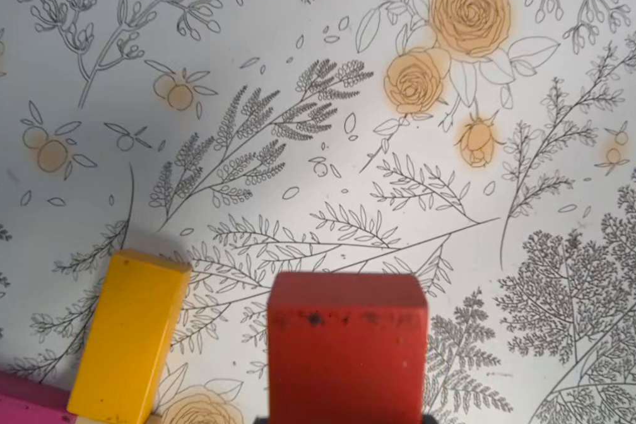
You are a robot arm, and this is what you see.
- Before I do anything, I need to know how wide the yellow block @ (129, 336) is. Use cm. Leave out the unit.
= 3.1
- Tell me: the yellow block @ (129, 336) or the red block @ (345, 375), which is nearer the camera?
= red block
